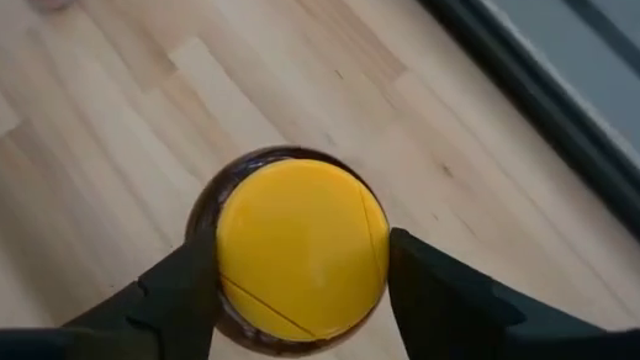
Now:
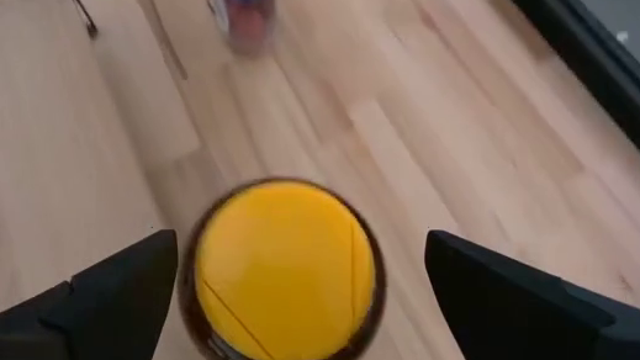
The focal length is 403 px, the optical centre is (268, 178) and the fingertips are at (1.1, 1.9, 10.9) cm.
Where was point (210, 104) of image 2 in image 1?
[22, 73]
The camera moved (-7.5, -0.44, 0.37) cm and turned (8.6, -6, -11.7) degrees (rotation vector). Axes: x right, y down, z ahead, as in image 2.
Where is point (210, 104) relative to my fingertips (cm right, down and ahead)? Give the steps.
In image 1: (22, 73)
Lens distortion: small
Without the rotation = (22, 73) rotated by (-8.6, 6, 11.7) degrees = (101, 100)
Disparity in x = 101 - 210 = -109 px
Pixels from centre = 101 - 268 = -167 px
Depth = (focal length × move right - pixels from centre × move ahead) / disparity = (403 × (-7.5) - (-167) × 0.37) / (-109) = (-3022.5 - (-61.79)) / (-109) = -2960.71 / (-109) = 27.2 cm
Right of the camera = (x - centre x) × depth / focal length = (210 - 268) × 27.2 / 403 = -3.9 cm
Down from the camera = (y - centre y) × depth / focal length = (104 - 178) × 27.2 / 403 = -5.0 cm
From the fingertips = (right, down, depth) - fingertips = (-3.9, -5.0, 27.2) - (1.1, 1.9, 10.9) = (-5.0, -6.9, 16.3) cm
If I closed now, would that point be between the fingertips? no
